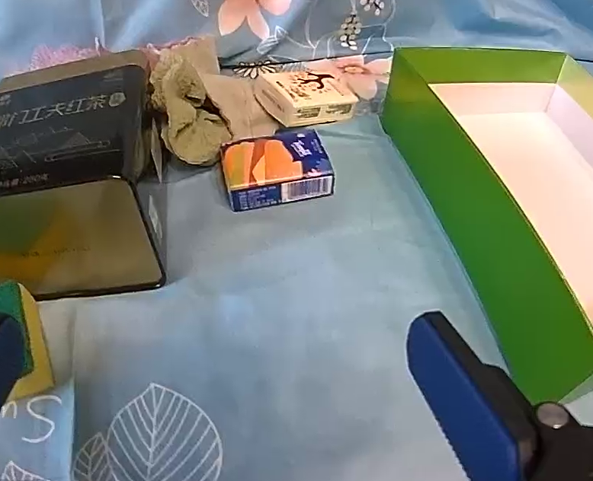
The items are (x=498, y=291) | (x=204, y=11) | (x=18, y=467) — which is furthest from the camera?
(x=204, y=11)

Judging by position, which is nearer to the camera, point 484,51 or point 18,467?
point 18,467

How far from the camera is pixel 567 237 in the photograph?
0.312 meters

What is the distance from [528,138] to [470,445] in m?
0.373

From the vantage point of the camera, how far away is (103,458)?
20.1 centimetres

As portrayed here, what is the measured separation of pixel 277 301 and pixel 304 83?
7.39 inches

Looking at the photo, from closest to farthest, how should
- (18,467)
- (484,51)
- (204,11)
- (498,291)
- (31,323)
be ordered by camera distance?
(18,467) < (31,323) < (498,291) < (484,51) < (204,11)

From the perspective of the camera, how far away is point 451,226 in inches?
11.62

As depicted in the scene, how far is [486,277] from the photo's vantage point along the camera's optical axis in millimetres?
261

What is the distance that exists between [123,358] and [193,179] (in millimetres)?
145

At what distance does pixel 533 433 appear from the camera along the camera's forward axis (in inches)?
2.83

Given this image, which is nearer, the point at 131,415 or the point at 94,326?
the point at 131,415

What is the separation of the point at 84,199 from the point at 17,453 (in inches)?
5.62

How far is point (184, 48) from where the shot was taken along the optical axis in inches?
14.46

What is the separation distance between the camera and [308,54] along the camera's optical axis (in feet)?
1.477

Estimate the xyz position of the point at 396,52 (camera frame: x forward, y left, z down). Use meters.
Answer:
(0.326, -0.079, -0.138)

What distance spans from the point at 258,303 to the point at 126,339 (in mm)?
78

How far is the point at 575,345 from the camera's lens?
7.40 inches

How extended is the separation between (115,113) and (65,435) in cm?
17.8

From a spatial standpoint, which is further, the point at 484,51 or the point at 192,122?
the point at 484,51

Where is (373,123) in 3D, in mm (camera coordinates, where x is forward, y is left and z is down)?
(379, -66, -96)

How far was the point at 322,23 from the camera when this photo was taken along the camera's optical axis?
1.400ft

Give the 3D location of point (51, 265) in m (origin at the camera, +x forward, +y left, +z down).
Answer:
(0.241, 0.138, 0.017)
